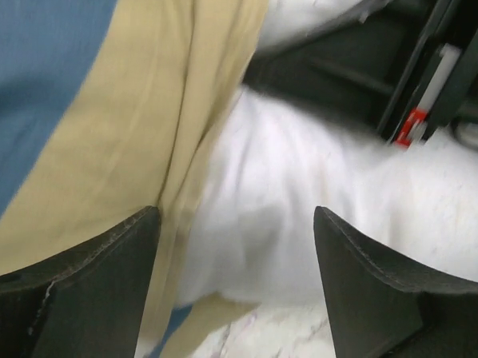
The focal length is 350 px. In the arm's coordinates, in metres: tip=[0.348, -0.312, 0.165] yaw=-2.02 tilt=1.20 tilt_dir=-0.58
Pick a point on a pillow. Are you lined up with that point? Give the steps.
Pillow: at (294, 191)
Spot straight below the gripper: (230, 217)
Gap right in the picture ≈ 0.030 m
Gap up in the picture ≈ 0.013 m
Picture right, in the arm's axes = (cos(yaw), sin(yaw)) = (cos(-2.02), sin(-2.02)) = (-0.434, -0.901)
Picture up, in the arm's axes = (-sin(yaw), cos(yaw)) = (0.901, -0.434)
Move = gap right × picture right + gap up × picture up = 0.030 × (-0.434, -0.901) + 0.013 × (0.901, -0.434) = (-0.001, -0.033) m
Goal = tip + move = (0.348, -0.312) + (-0.001, -0.033) = (0.347, -0.345) m
Distance to move = √((-0.001)² + (-0.033)²) = 0.033 m
Lined up (within 0.02 m)? 0.033 ≥ 0.02, so no
